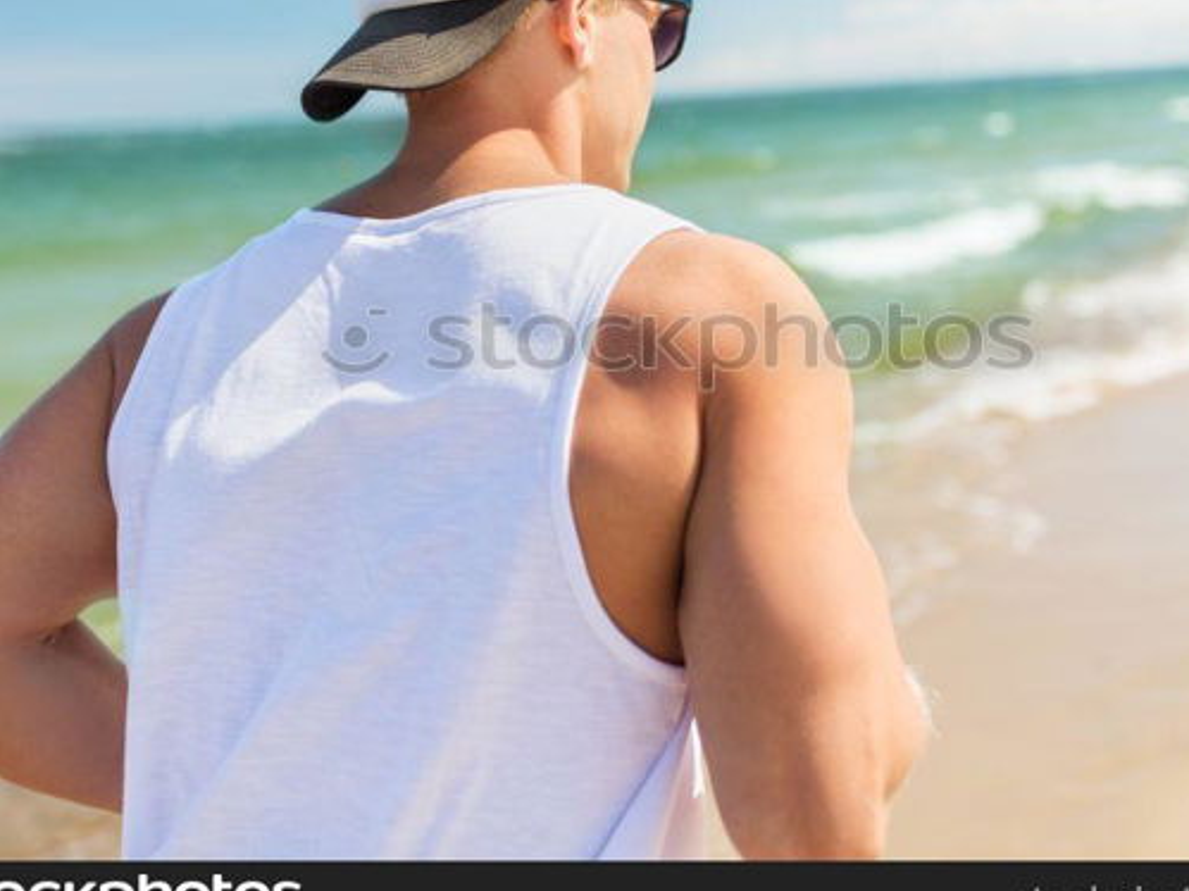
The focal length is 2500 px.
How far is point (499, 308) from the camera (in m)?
1.457
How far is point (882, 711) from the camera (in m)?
1.440
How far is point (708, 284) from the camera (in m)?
1.461
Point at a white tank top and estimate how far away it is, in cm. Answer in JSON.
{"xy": [384, 551], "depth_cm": 144.4}
